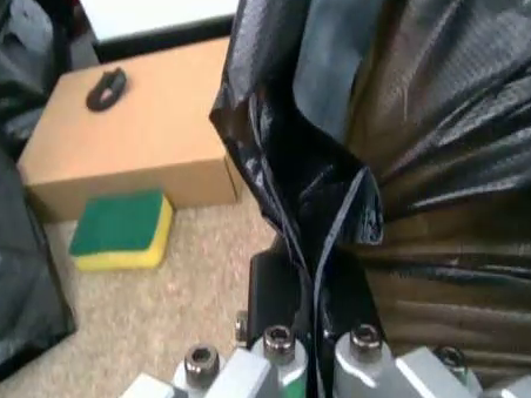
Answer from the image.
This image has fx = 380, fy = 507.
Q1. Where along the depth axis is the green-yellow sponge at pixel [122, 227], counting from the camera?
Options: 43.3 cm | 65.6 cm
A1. 43.3 cm

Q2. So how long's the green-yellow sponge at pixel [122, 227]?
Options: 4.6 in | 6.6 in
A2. 4.6 in

